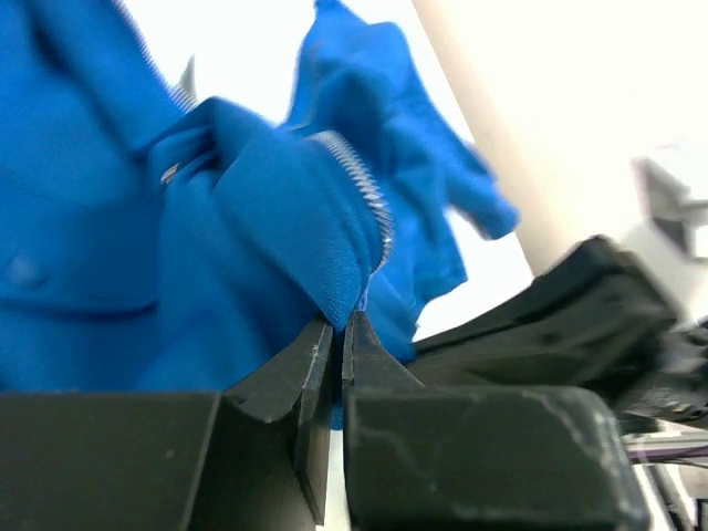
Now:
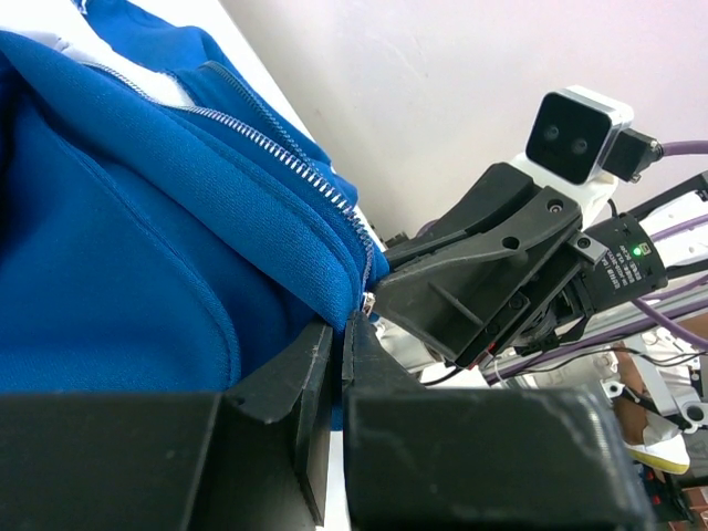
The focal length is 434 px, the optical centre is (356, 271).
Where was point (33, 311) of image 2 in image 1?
[272, 236]
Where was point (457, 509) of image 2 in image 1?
on the gripper
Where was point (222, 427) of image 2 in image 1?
on the gripper
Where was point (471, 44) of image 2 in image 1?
[683, 73]
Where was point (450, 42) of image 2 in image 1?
[655, 69]
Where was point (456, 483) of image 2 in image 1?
on the gripper
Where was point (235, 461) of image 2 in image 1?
on the gripper
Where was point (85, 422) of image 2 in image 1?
on the gripper
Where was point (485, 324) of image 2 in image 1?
out of view
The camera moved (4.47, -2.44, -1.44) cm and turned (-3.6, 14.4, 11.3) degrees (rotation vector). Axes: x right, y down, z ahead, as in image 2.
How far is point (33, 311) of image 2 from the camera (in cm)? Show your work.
Match in image 1: (272, 236)
Lens distortion: small
With the camera's turn undone = (272, 236) rotated by (3.6, -14.4, -11.3) degrees = (141, 234)
Disparity in x = 141 - 33 = 108 px
Pixels from centre = 141 - 356 = -215 px
Depth = (focal length * move right - pixels from centre * move ahead) / disparity = (434 * 4.47 - (-215) * (-1.44)) / 108 = (1939.98 - 309.6) / 108 = 1630.38 / 108 = 15.1 cm
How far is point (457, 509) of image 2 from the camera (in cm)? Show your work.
Match in image 1: it moves with the camera, so can't triangulate
Depth by eye ≈ 2.9 cm
